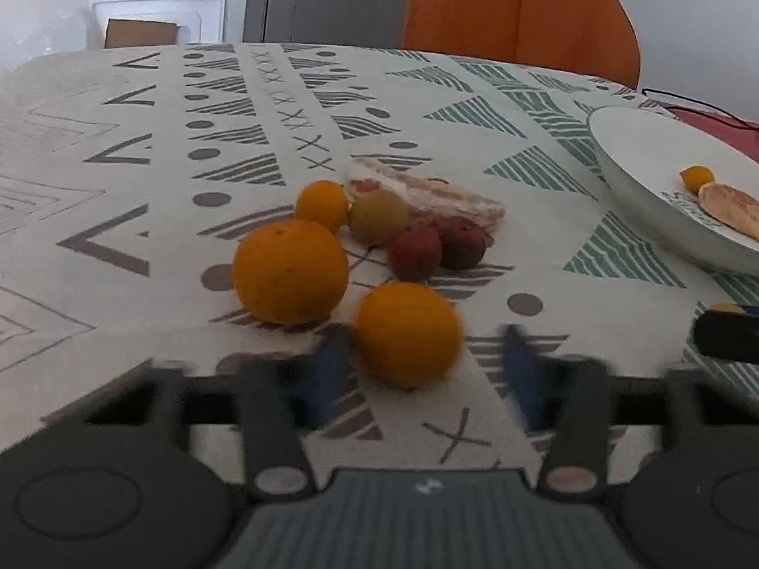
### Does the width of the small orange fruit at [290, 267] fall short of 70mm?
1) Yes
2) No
1

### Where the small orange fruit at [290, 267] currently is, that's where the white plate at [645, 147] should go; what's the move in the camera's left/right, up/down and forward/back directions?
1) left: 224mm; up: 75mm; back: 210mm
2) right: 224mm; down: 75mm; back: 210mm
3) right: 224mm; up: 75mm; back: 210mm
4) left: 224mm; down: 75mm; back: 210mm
4

